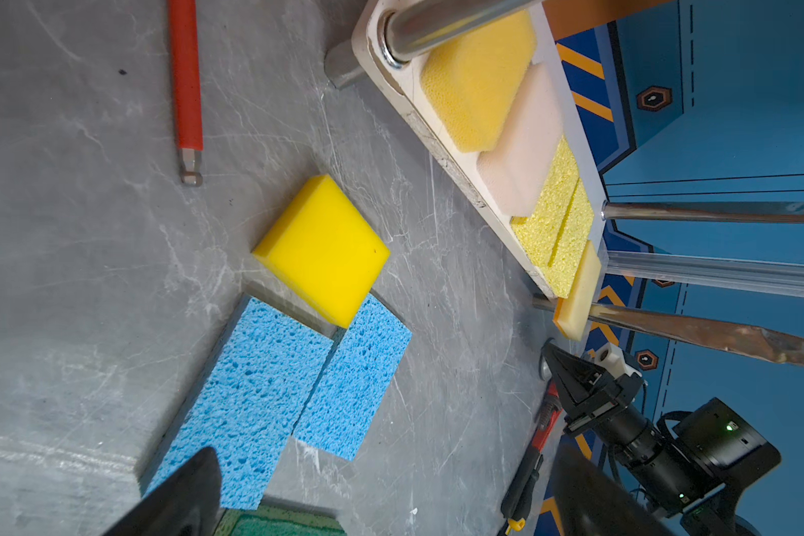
Question: If the gripper fingers can only open to 0.06 meters, is the yellow foam sponge near (323,250) too wide to fit between them? Return a boolean.
Answer: true

Question: Direction check: does moving the yellow foam sponge near (323,250) to the bright yellow sponge near (563,265) mean going left or right in the image?
Answer: right

Question: Can you tell whether the bright yellow sponge near (563,265) is farther from the camera or closer to it than the yellow foam sponge near (323,250)?
Answer: farther

